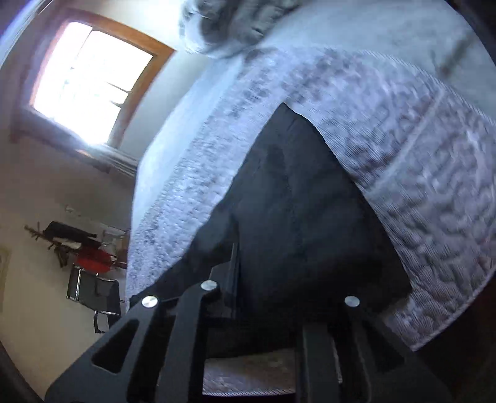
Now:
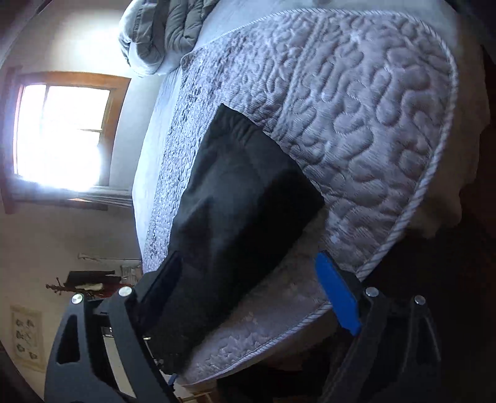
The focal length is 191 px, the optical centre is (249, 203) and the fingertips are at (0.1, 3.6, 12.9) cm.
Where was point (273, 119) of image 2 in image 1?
[372, 176]
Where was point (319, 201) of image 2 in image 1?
[407, 285]
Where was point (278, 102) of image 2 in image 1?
[384, 160]
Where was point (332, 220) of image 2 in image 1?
[410, 306]
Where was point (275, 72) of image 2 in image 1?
[391, 127]
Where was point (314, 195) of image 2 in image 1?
[402, 278]
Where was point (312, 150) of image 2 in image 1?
[413, 235]
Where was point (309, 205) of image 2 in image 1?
[397, 286]
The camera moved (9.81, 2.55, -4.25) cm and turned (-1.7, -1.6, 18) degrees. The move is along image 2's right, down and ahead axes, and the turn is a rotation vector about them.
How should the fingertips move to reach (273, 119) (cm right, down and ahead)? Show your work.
In image 1: (372, 176)
Lens distortion: too large to triangulate
Estimated depth ~ 21.1 cm
Right of the camera ~ 2.9 cm
Down from the camera ~ -10.0 cm
Offset = (right, down, depth) - fingertips = (2.9, -10.0, 21.1) - (0.1, 3.6, 12.9) = (2.8, -13.6, 8.2) cm
Between the fingers? no
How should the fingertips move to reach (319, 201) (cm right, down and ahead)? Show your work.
In image 1: (407, 285)
Lens distortion: too large to triangulate
Estimated depth ~ 15.2 cm
Right of the camera ~ 5.9 cm
Down from the camera ~ -0.2 cm
Offset = (right, down, depth) - fingertips = (5.9, -0.2, 15.2) - (0.1, 3.6, 12.9) = (5.8, -3.8, 2.3) cm
Between the fingers? no
